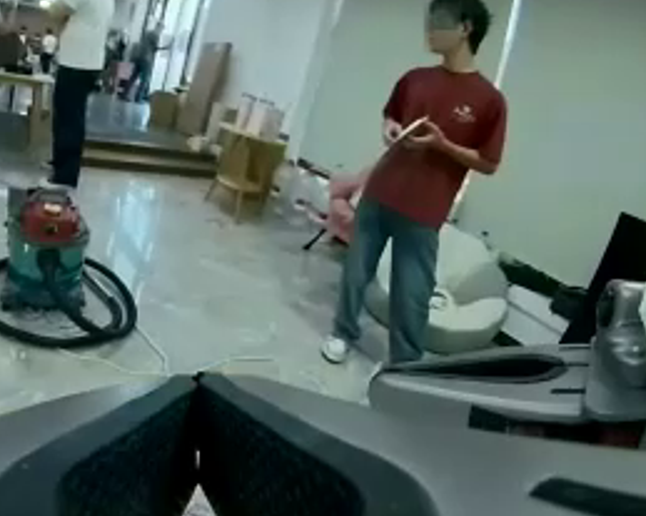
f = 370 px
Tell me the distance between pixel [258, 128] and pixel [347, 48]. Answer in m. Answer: 1.42
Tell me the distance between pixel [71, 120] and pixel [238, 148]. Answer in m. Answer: 1.40
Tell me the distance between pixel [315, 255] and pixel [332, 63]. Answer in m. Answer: 1.94
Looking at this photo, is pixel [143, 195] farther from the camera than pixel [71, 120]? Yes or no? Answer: yes
